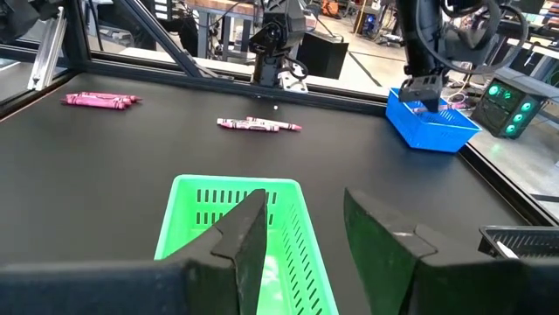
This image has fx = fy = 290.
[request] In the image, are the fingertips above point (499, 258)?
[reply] yes
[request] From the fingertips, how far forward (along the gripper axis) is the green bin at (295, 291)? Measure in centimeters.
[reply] approx. 7.6 centimeters
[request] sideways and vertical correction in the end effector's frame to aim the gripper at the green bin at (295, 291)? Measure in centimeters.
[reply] 0.2 centimeters to the right, 12.0 centimeters down
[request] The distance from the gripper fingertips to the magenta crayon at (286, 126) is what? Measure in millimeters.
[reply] approx. 371 millimeters
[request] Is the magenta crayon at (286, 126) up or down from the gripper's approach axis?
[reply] down
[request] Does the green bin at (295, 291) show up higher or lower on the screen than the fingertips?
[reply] lower
